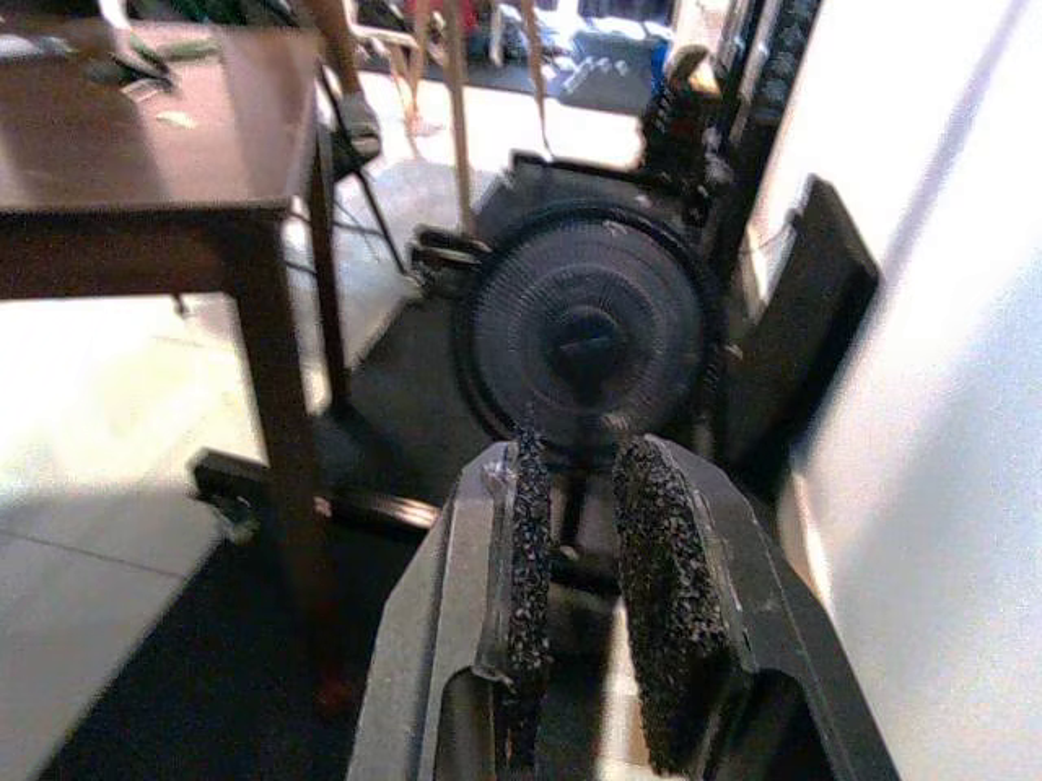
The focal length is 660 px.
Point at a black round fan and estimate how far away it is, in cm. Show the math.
Location: (583, 324)
Edge pixels: (473, 284), (696, 381)
Span in pixels = √((696 − 473)² + (381 − 284)²) = 243 px
Physical span ≈ 29.4 cm
Depth = focal length × physical span / span in pixels = 660 × 29.4 / 243 = 79.9 cm
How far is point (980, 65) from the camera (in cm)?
83.4
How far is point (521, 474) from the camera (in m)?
0.09
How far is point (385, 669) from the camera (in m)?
0.07
